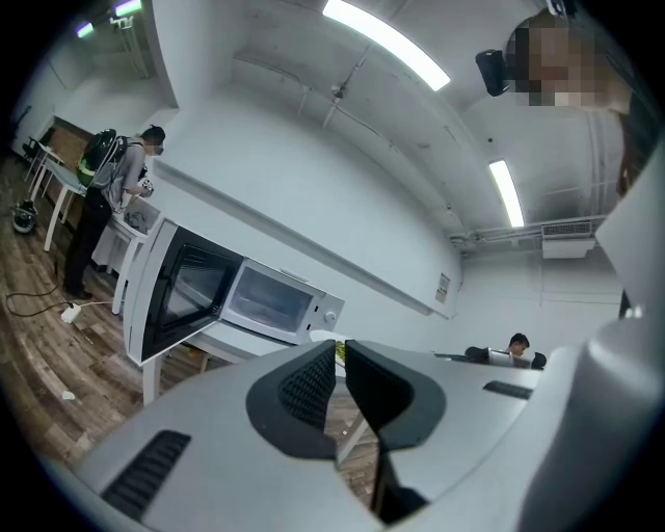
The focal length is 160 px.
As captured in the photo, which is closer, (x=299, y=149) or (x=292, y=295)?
(x=292, y=295)

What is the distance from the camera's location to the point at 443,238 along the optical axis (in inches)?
107.86

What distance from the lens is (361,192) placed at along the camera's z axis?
6.564 ft

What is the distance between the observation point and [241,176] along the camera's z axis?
1.44 meters

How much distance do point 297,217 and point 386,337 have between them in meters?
2.13

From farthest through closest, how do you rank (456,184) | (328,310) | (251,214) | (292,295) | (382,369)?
(456,184) > (251,214) > (292,295) > (328,310) > (382,369)

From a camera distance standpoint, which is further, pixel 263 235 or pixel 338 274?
pixel 338 274

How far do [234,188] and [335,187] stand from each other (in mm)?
1178

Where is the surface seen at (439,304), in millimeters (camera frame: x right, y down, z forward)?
(2034, 771, 2680)

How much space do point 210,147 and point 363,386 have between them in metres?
2.36

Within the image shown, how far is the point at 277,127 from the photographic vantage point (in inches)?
61.31

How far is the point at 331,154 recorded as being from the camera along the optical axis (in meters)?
1.84

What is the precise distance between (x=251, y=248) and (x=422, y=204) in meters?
2.77

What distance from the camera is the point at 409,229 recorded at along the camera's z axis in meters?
2.35

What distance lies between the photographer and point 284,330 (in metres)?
0.57

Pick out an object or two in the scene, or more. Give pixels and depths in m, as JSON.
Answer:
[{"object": "microwave", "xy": [265, 301], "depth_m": 0.745}]

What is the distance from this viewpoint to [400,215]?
7.456 ft

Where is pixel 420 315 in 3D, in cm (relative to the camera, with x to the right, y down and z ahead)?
(154.4, 90.0, 255.0)
